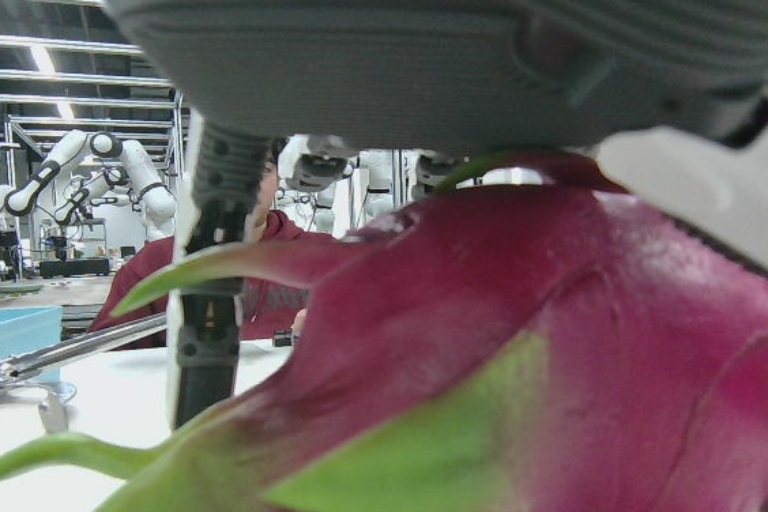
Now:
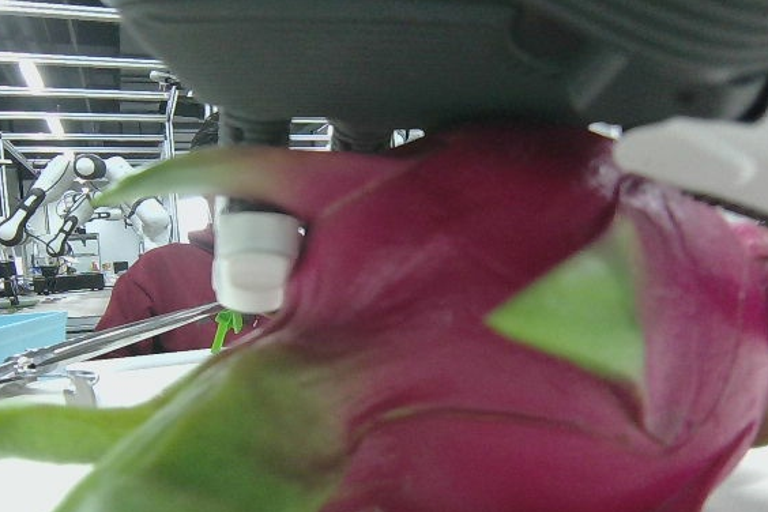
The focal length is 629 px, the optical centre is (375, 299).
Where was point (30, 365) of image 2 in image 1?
[13, 372]
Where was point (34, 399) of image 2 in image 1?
[13, 410]
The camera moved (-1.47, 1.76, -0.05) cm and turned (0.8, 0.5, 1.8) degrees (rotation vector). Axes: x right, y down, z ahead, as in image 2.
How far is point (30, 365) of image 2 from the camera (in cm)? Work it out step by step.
In image 1: (13, 372)
Lens distortion: small
Corrected for the turn = (13, 372) rotated by (-0.8, -0.5, -1.8) degrees = (8, 393)
Shift in y = 393 - 365 = 28 px
Pixels from centre = 393 - 299 = 94 px
Depth = (focal length * move down - pixels from centre * move ahead) / shift = (629 * 1.76 - 94 * (-0.05)) / 28 = (1107.04 - (-4.7)) / 28 = 1111.74 / 28 = 39.7 cm
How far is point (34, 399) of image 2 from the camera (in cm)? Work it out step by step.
In image 1: (13, 410)
Lens distortion: small
Corrected for the turn = (13, 410) rotated by (-0.8, -0.5, -1.8) degrees = (9, 431)
Shift in y = 431 - 399 = 32 px
Pixels from centre = 431 - 299 = 132 px
Depth = (focal length * move down - pixels from centre * move ahead) / shift = (629 * 1.76 - 132 * (-0.05)) / 32 = (1107.04 - (-6.6)) / 32 = 1113.64 / 32 = 34.8 cm
